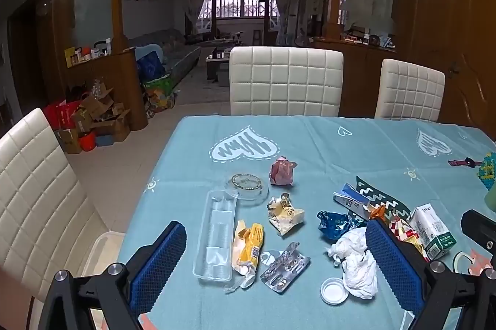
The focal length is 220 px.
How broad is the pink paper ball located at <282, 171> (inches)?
Approximately 1.7 inches.
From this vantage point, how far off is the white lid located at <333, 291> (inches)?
Approximately 10.6 inches.
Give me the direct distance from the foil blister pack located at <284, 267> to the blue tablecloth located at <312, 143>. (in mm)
Roughly 351 millimetres in a straight line.
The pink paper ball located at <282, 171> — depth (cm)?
Roughly 40.9 centimetres.
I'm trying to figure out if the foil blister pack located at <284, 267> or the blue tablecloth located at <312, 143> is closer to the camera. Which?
That would be the foil blister pack.
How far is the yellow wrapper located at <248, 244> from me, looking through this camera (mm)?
It's about 309 millimetres away.
